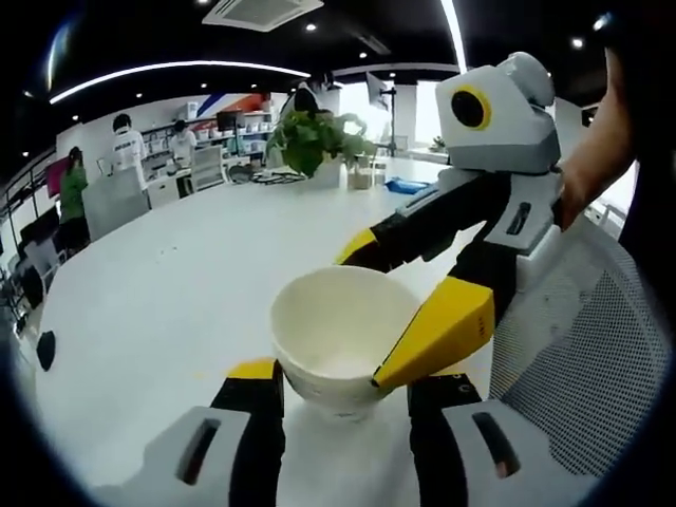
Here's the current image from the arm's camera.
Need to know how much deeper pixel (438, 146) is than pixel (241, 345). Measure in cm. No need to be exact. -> 338 cm
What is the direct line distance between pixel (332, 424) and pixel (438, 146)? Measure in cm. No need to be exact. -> 445 cm
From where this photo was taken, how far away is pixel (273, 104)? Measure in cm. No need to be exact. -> 498 cm
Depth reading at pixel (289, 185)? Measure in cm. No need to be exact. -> 86 cm
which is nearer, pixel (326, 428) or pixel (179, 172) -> Pixel (326, 428)
